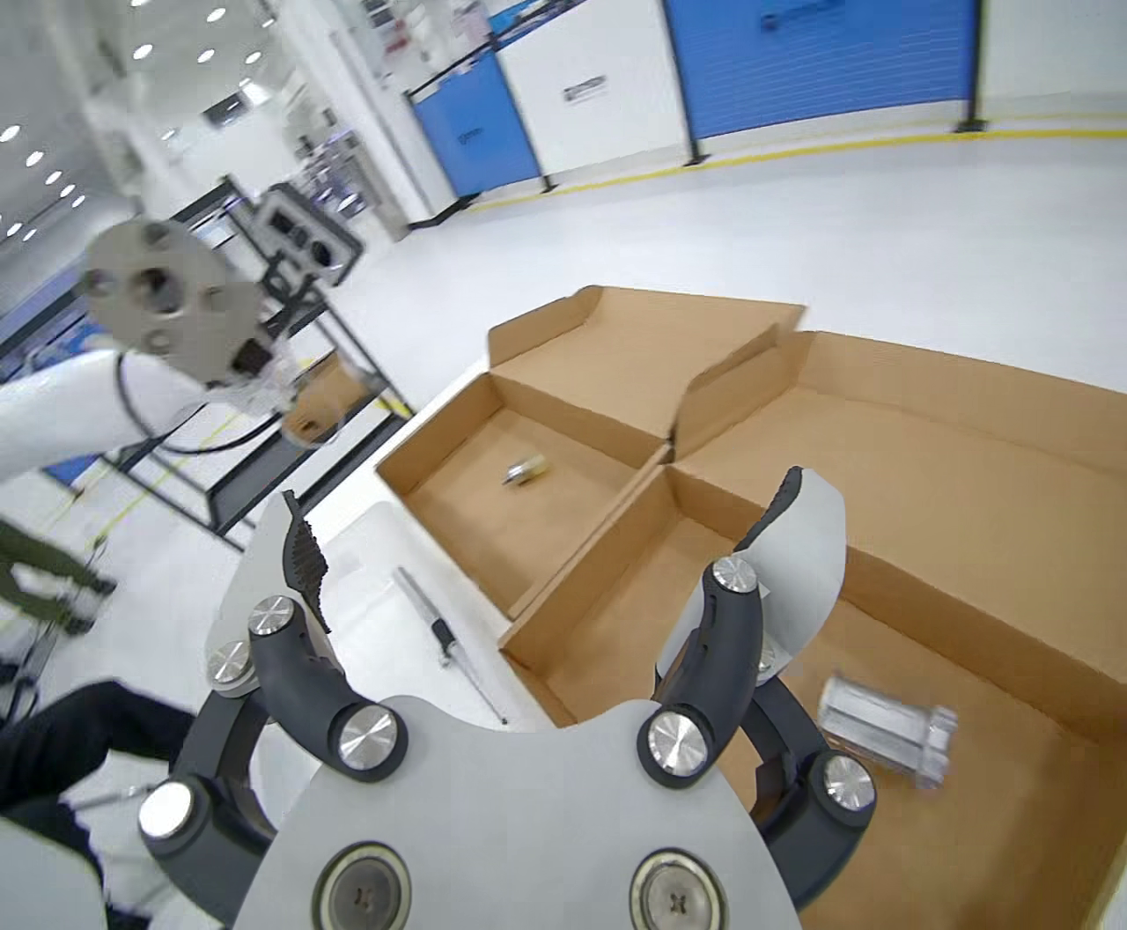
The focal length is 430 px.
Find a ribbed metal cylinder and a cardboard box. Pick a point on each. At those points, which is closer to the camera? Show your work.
Ribbed metal cylinder: at (880, 726), depth ≈ 21.9 cm
Cardboard box: at (968, 527), depth ≈ 26.1 cm
Comparison: 21.9 < 26.1
Closer to the camera: ribbed metal cylinder
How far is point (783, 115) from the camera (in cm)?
239.7
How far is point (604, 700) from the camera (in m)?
0.323
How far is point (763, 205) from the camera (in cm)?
206.3
